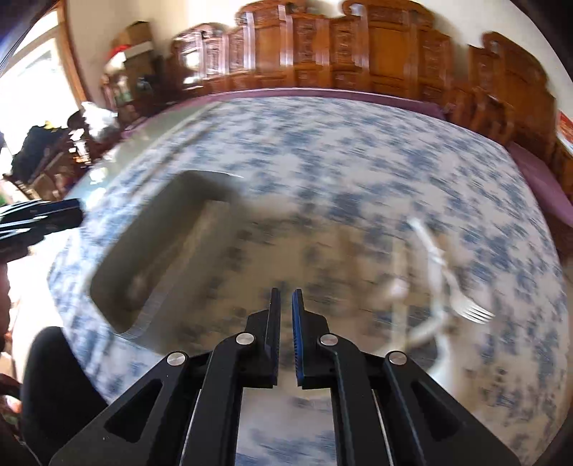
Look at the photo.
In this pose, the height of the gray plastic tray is 5.3 cm.
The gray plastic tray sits 22.8 cm from the camera.
